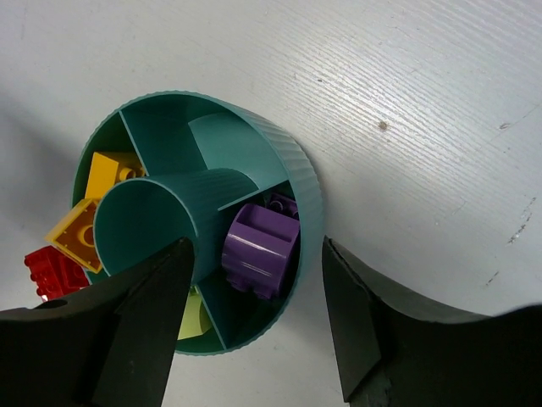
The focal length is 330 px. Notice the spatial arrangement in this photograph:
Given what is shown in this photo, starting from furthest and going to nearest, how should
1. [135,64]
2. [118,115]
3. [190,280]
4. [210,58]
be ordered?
[135,64] → [210,58] → [118,115] → [190,280]

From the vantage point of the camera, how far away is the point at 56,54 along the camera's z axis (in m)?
0.307

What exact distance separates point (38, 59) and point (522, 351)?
0.407 metres

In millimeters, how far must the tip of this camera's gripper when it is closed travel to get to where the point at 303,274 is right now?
38

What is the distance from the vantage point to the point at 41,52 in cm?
31.2

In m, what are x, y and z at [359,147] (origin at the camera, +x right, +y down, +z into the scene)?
(0.063, -0.044, 0.237)

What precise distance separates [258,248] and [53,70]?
11.55 inches

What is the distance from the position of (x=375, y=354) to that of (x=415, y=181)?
0.176 m

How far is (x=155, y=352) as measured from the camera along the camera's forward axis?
0.106 m

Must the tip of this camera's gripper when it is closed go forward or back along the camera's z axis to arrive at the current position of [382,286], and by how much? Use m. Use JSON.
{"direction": "back", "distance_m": 0.057}

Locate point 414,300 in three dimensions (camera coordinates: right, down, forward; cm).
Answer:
(3.5, 2.3, 8.2)

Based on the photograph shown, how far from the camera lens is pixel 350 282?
0.104 meters

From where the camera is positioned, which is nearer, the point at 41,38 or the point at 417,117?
the point at 417,117

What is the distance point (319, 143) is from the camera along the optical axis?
0.803 ft

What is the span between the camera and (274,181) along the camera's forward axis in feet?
0.749

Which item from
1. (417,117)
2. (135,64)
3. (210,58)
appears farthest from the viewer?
(135,64)

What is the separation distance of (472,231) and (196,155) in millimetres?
198

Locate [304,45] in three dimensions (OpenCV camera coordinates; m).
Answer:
(0.024, -0.118, 0.238)

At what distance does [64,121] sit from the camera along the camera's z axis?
31.6cm

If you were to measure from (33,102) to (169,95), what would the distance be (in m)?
0.240

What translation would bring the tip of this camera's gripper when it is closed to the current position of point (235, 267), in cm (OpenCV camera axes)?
(-1.2, 1.3, 1.5)

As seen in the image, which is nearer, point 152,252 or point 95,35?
point 152,252

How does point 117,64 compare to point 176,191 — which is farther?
point 117,64

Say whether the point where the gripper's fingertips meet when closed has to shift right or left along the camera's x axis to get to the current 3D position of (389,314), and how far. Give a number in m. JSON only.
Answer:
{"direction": "right", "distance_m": 0.032}

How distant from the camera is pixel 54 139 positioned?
32.3 centimetres

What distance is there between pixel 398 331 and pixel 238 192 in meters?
0.147

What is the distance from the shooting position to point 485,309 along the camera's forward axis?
0.744 feet
